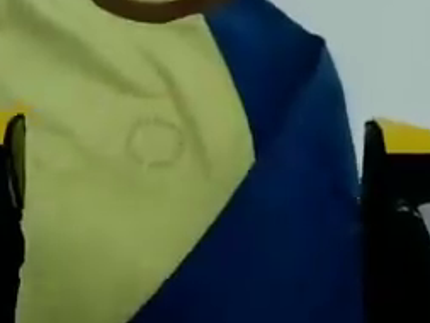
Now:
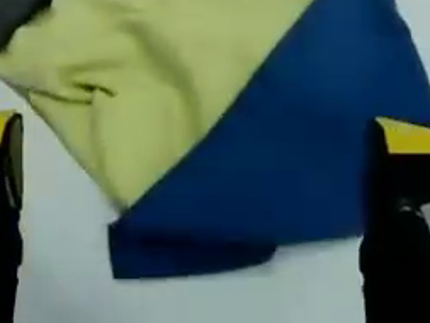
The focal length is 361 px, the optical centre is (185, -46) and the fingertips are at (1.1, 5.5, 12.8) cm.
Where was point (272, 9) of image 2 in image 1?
[174, 201]
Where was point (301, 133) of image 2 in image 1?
out of view
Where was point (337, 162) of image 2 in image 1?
out of view
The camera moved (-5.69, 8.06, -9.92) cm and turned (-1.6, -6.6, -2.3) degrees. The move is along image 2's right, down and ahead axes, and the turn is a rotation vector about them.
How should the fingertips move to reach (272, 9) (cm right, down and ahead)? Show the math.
In image 1: (174, 201)
Lens distortion: too large to triangulate
Depth by eye: about 25.6 cm
Right of the camera: about 6.4 cm
Down from the camera: about 4.0 cm
From the fingertips = (right, down, depth) - fingertips = (6.4, 4.0, 25.6) - (1.1, 5.5, 12.8) = (5.3, -1.5, 12.8) cm
Would closing now pinch that exact spot? no
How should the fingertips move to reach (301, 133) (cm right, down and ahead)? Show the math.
In image 1: out of view, so can't triangulate
Depth by eye: about 17.2 cm
Right of the camera: about 6.3 cm
Down from the camera: about 9.7 cm
From the fingertips = (right, down, depth) - fingertips = (6.3, 9.7, 17.2) - (1.1, 5.5, 12.8) = (5.2, 4.2, 4.4) cm
Would closing now pinch that exact spot? no
